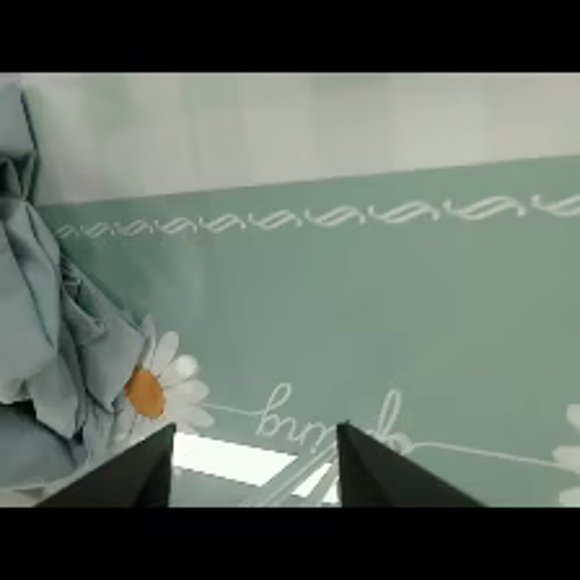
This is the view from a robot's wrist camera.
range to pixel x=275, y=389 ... 32.9 cm
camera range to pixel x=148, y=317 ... 37.2 cm
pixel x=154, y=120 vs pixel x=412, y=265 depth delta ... 6.4 cm
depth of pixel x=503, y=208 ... 23.8 cm
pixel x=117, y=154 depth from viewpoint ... 35.1 cm
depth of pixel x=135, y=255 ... 36.4 cm
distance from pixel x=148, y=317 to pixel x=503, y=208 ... 21.7 cm
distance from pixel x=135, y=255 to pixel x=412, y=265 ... 17.5 cm
